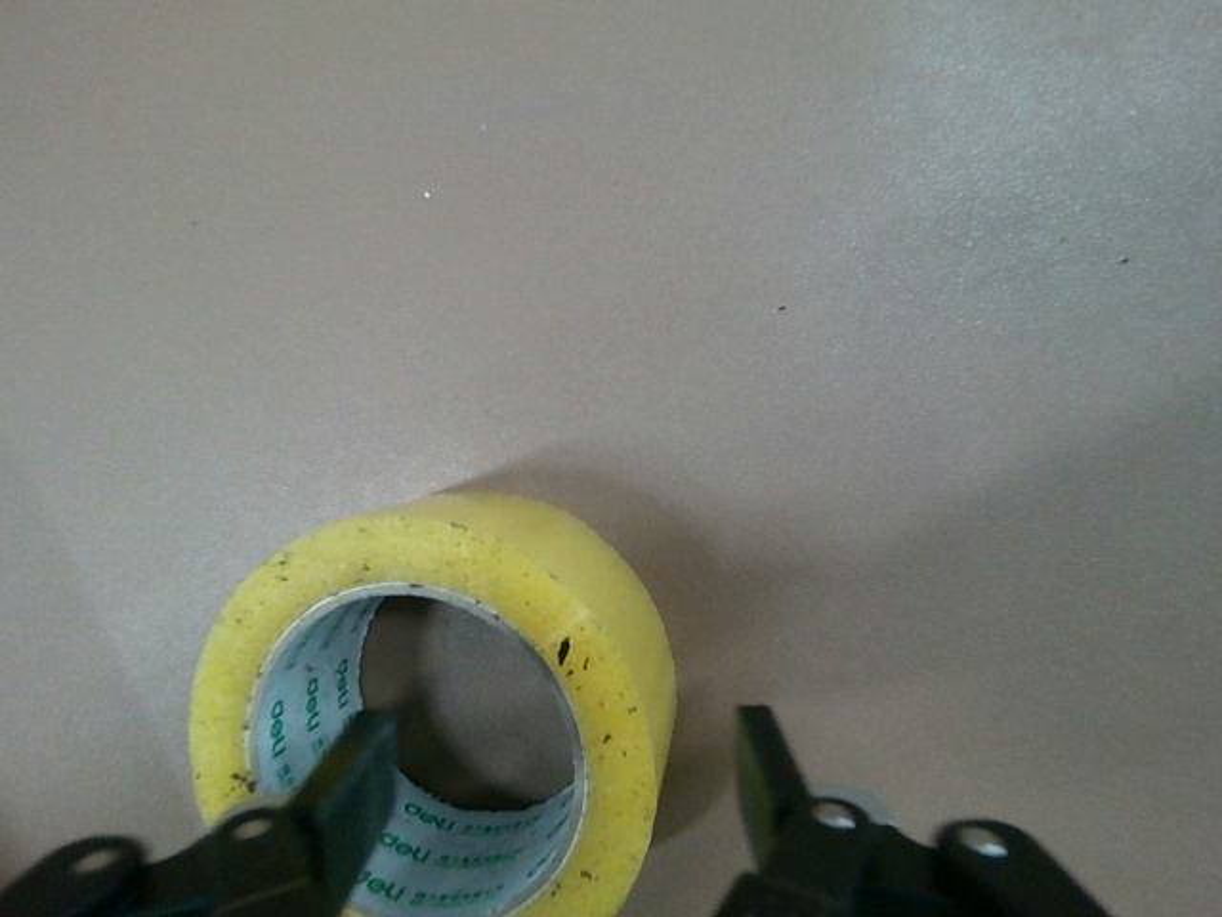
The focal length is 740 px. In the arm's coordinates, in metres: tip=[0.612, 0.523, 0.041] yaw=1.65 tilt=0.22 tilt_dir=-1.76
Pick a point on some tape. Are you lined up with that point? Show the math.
Tape: at (436, 711)
Where the gripper would land: (566, 730)
Offset right in the image ~ -0.052 m
Offset up in the image ~ -0.017 m (measured in the arm's xy plane; from this camera angle, the point appears above the landing spot)
Image right, in the arm's axes = (cos(yaw), sin(yaw)) = (cos(1.65), sin(1.65)) = (-0.079, 0.997)
Image up, in the arm's axes = (-sin(yaw), cos(yaw)) = (-0.997, -0.079)
Move = offset right * image right + offset up * image up = -0.052 * (-0.079, 0.997) + (-0.017) * (-0.997, -0.079) = (0.021, -0.051) m
Goal = tip + move = (0.612, 0.523) + (0.021, -0.051) = (0.633, 0.472) m
Distance to move = sqrt(0.021**2 + (-0.051)**2) = 0.055 m
Lined up (within 0.02 m)? 0.055 >= 0.02, so no
